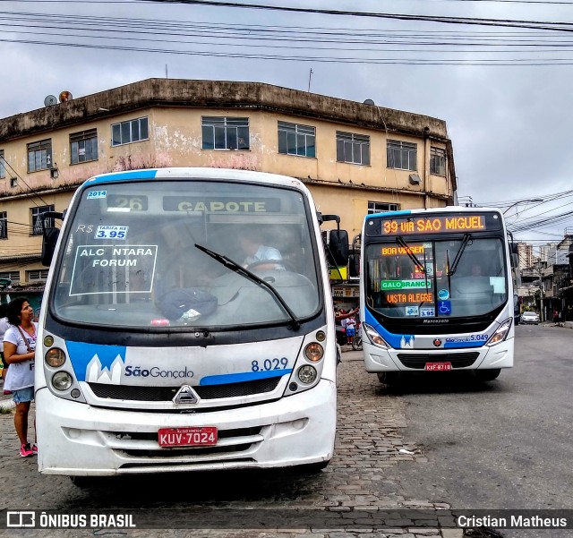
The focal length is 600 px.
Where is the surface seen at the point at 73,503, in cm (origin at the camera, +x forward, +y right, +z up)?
(459, -164, -181)

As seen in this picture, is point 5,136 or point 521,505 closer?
point 521,505

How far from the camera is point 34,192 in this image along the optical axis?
2619 centimetres

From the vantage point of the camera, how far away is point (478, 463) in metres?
5.38

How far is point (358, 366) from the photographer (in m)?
15.0

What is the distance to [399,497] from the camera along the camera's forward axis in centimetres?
452

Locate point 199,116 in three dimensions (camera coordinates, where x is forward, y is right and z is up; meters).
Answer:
(23.30, -3.41, 5.95)

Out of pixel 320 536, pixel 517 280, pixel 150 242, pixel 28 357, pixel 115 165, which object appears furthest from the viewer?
pixel 115 165

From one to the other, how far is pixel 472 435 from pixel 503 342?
306cm

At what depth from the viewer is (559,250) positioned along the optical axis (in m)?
62.1

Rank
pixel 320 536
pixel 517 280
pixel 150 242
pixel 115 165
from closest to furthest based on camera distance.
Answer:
pixel 320 536 → pixel 150 242 → pixel 517 280 → pixel 115 165

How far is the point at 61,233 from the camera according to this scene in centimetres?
470

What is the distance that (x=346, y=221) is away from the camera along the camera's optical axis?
25641mm

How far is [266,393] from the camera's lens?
13.5 ft

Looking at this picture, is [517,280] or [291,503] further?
[517,280]

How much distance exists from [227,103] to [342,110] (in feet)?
17.3

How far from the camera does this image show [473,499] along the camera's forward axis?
175 inches

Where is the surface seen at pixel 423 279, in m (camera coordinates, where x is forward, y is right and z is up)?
(9.45, 2.16, -0.17)

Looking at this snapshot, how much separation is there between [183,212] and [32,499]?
8.49 feet

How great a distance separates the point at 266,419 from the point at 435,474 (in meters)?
1.90

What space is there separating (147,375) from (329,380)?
1.29 metres

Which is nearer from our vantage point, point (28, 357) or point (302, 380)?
point (302, 380)

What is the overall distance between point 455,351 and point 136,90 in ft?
60.5
